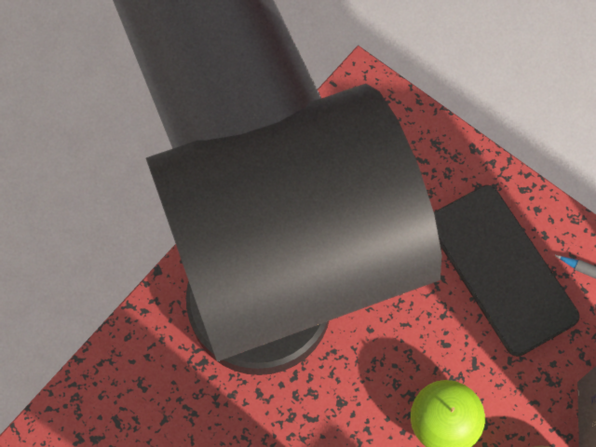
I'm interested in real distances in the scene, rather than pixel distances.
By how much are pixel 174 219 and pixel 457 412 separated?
502 millimetres

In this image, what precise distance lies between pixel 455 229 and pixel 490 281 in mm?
58

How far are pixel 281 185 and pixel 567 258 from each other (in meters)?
0.59

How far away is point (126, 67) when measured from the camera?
2.08 m

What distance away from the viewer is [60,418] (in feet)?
3.08

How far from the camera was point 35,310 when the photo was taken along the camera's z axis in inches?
75.01

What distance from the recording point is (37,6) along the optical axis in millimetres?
2124

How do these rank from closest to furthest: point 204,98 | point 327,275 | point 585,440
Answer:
point 327,275
point 204,98
point 585,440

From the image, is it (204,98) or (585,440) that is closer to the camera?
(204,98)

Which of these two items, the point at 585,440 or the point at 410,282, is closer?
the point at 410,282

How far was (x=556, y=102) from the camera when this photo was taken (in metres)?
2.04

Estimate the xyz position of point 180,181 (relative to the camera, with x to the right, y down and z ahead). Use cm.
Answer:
(-5.0, -1.8, 45.1)

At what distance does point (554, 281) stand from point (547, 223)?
61 millimetres

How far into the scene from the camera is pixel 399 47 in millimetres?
2085

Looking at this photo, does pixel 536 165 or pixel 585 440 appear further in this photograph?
pixel 536 165

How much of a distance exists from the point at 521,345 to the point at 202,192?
1.878ft

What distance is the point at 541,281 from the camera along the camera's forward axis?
97.1 centimetres

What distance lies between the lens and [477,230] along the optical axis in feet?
3.25

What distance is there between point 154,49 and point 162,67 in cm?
1.2

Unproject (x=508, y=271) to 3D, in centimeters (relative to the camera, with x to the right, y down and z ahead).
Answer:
(19.3, 4.4, 97.5)

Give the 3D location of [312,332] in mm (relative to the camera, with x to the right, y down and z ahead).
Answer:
(13, 96, 929)

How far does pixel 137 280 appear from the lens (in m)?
1.92

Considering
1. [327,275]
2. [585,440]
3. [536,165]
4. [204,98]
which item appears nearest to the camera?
[327,275]
